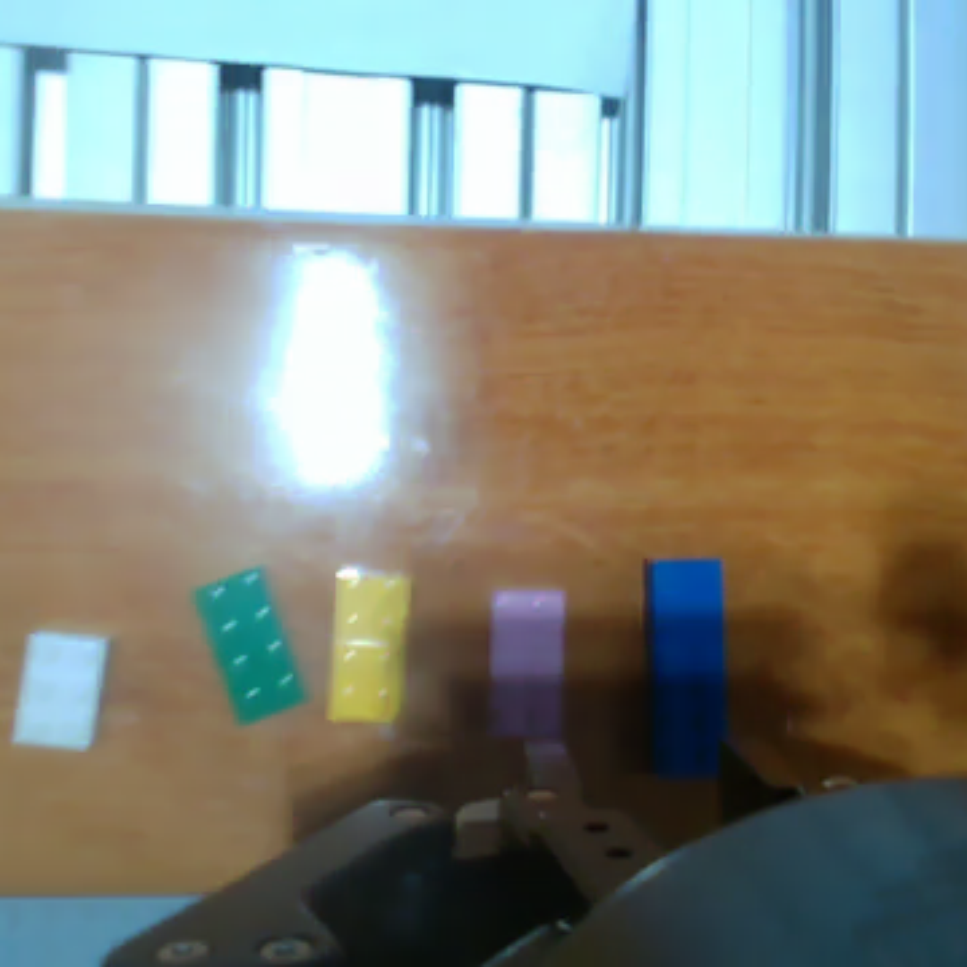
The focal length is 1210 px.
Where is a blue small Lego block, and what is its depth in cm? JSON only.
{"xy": [680, 581], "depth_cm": 27.6}
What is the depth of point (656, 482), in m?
0.285
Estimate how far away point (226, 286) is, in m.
0.281
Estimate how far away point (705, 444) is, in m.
0.286
